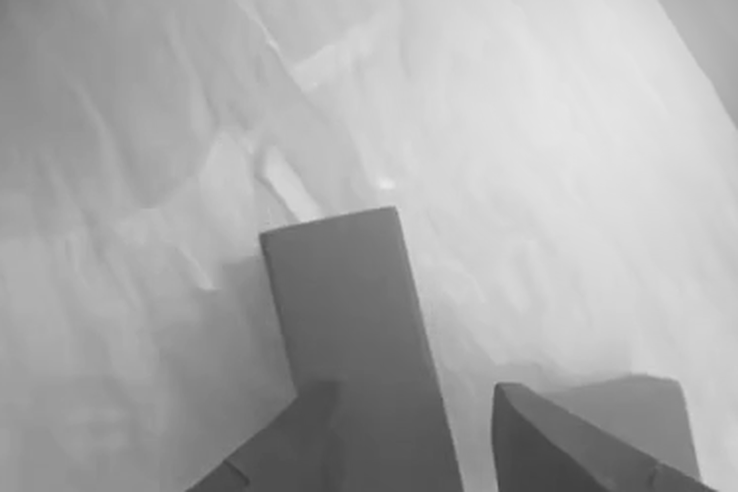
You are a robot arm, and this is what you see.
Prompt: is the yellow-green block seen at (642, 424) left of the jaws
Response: Nope

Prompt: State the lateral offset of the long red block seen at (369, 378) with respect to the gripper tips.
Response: 7 mm left

